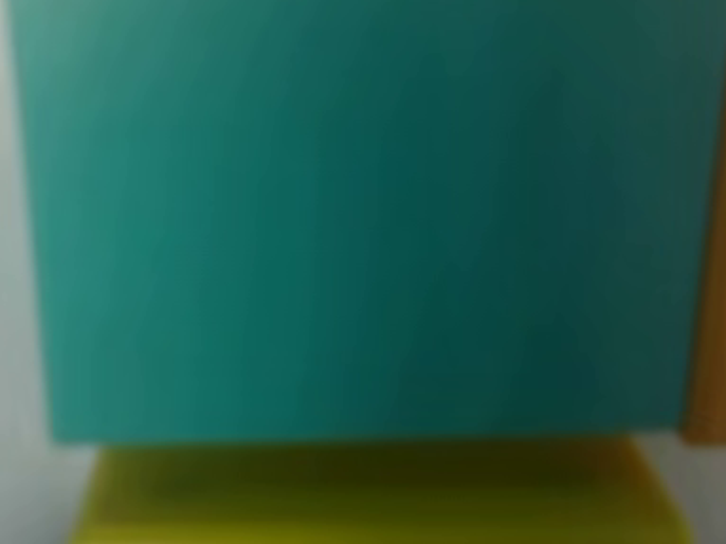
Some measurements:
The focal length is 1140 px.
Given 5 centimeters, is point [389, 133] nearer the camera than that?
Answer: No.
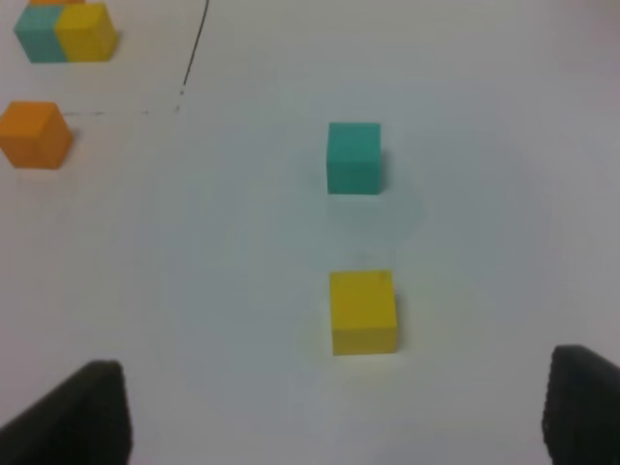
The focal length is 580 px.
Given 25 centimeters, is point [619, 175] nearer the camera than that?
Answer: No.
